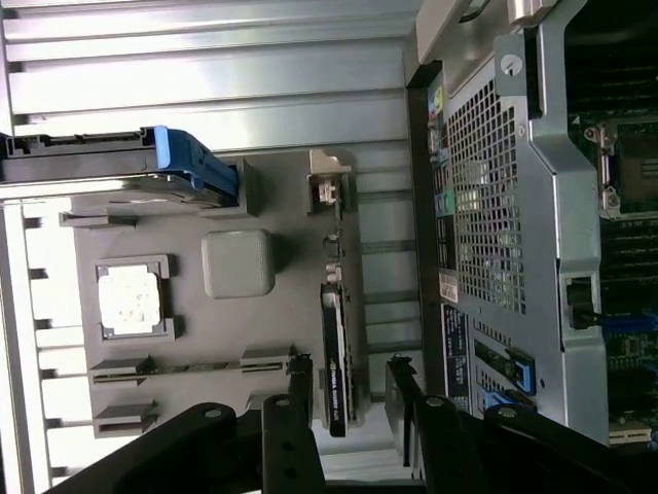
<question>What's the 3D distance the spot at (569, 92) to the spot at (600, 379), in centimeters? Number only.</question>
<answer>23.3</answer>
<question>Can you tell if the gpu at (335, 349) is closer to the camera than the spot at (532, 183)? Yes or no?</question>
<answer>no</answer>
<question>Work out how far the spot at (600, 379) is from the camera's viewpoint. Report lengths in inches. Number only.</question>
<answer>6.1</answer>
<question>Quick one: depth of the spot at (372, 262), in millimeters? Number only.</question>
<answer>317</answer>
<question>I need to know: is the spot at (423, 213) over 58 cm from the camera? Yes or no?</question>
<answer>no</answer>
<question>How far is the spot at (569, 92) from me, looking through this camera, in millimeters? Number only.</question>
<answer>298</answer>
